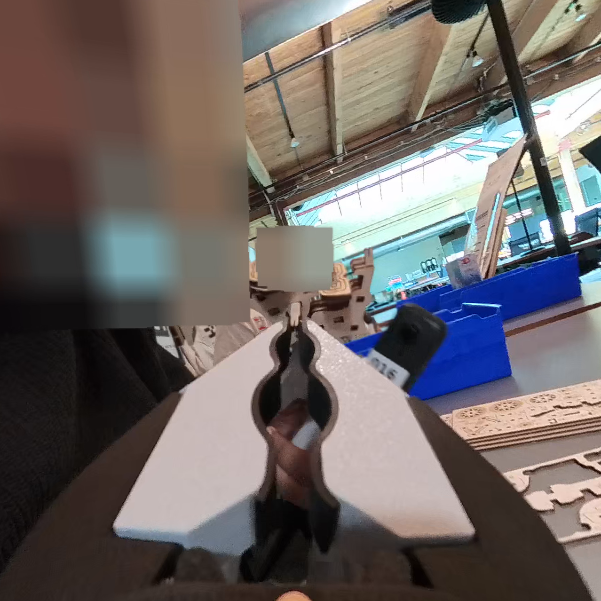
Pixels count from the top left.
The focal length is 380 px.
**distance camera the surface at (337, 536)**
roughly 6.7 cm

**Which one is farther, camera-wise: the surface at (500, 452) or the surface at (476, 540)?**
the surface at (500, 452)

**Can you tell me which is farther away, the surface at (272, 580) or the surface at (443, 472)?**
the surface at (272, 580)

